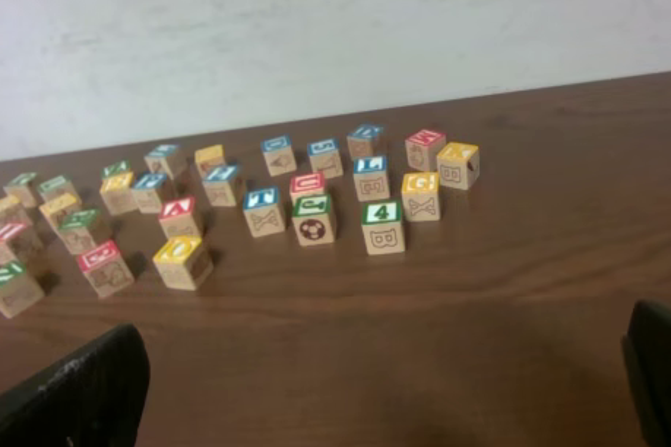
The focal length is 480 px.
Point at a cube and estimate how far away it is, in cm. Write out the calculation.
Position in the image: (179, 215)
Endpoints: (159, 224), (199, 214)
Apparent span = √((199 − 159)² + (224 − 214)²) = 41 px
Physical span ≈ 3.5 cm
Distance = focal length × physical span / apparent span = 480 × 3.5 / 41 = 41.0 cm
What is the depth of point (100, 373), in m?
0.079
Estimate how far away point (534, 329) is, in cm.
29.4
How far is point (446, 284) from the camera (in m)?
0.339
